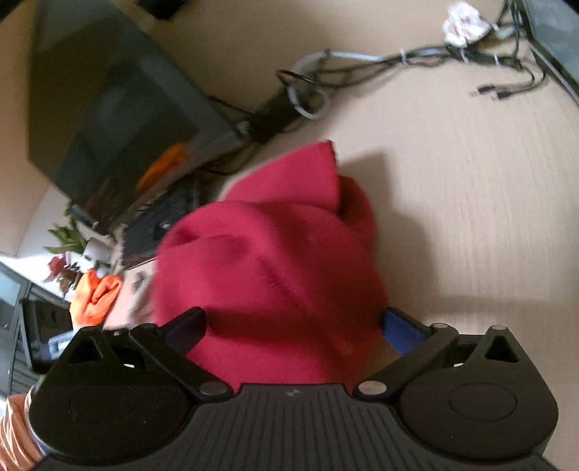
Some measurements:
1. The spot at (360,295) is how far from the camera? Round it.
Approx. 12cm
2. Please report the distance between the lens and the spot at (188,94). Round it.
Approx. 25cm
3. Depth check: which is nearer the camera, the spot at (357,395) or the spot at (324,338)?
The spot at (357,395)
